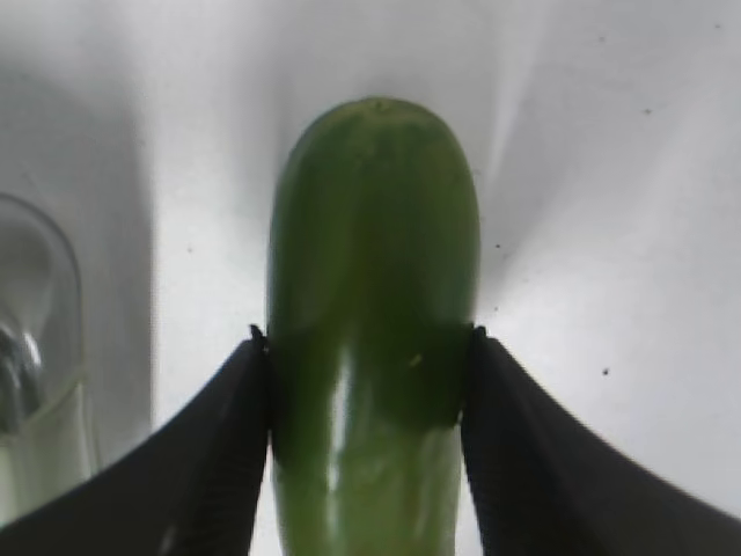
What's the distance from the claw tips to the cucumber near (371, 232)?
Around 36 mm
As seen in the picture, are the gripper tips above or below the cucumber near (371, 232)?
Below
